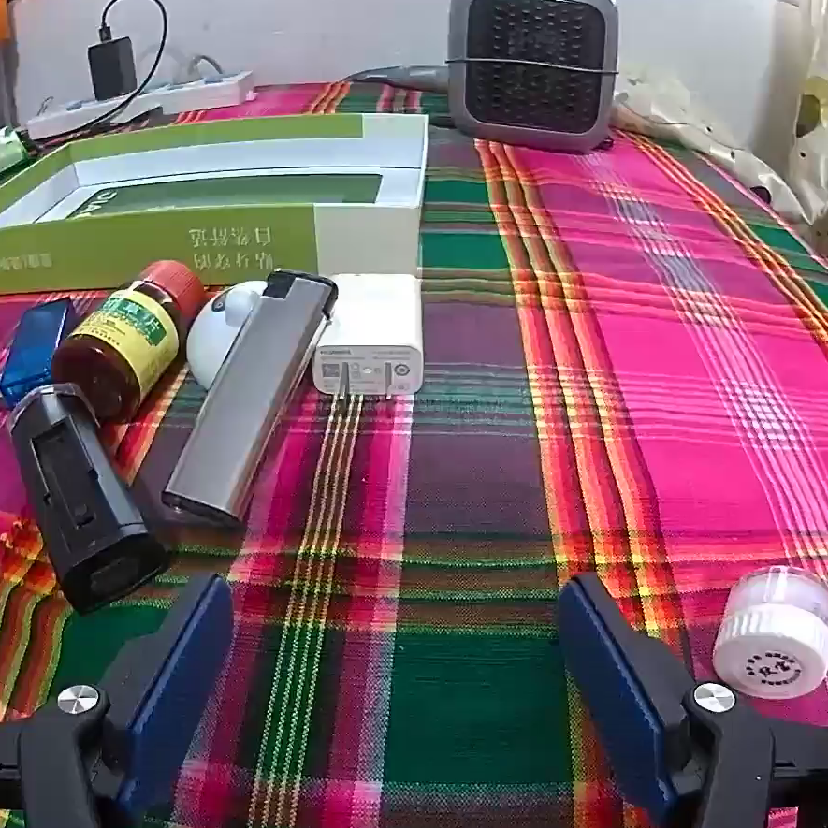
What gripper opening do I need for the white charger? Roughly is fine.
3 centimetres.
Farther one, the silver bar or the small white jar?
The silver bar.
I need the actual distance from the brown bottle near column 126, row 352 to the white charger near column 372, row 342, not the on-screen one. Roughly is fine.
7 centimetres.
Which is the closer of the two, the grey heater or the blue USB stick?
The blue USB stick.
